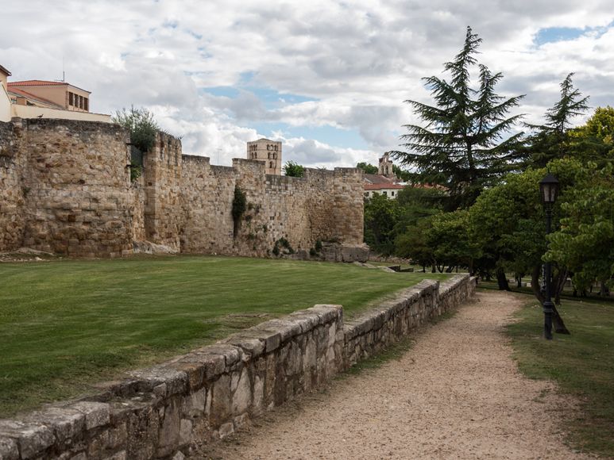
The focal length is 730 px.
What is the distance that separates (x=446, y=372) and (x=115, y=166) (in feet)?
48.3

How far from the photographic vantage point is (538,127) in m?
39.5

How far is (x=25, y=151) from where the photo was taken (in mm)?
21547

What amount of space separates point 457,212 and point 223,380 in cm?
2844

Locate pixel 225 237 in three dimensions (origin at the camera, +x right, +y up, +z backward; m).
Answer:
(-3.78, -0.35, -34.20)

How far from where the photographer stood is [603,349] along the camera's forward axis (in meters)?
14.9

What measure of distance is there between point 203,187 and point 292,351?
2521 centimetres

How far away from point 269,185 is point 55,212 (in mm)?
16745

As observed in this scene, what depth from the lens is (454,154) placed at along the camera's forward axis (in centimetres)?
3797

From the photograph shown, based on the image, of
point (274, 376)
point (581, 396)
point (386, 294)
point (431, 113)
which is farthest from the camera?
point (431, 113)

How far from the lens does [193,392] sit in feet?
19.5

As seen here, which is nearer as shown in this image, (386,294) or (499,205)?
(386,294)

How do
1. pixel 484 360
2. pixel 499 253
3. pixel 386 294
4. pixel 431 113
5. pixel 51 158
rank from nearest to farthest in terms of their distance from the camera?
pixel 484 360
pixel 386 294
pixel 51 158
pixel 499 253
pixel 431 113

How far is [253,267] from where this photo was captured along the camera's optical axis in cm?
1989

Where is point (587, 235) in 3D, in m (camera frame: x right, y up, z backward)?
(3.15, -0.06, -8.25)

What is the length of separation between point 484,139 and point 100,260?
2326cm

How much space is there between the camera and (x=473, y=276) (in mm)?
32028

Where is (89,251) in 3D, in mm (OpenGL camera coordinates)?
(-6532, -632, -22007)

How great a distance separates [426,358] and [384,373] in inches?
76.9

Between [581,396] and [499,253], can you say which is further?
[499,253]

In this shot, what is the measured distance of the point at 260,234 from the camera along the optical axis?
36.6 meters

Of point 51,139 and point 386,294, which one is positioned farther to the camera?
point 51,139

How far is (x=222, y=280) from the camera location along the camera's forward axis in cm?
1504
